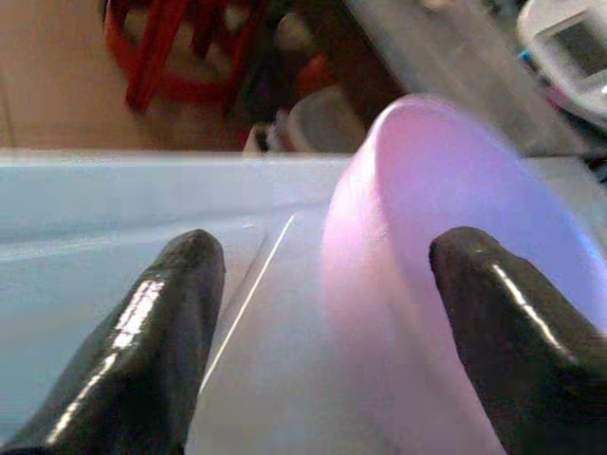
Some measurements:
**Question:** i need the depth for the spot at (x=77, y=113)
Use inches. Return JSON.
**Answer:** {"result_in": 36.1}

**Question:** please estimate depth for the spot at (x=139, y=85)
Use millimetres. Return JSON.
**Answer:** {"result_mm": 1000}

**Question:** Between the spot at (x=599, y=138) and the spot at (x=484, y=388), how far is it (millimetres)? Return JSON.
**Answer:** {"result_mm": 639}

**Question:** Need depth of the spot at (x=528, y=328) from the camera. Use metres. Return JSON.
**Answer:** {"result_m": 0.063}

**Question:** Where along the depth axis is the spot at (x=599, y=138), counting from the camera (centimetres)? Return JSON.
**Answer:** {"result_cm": 55.3}

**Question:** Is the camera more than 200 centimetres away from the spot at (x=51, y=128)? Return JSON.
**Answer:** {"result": false}

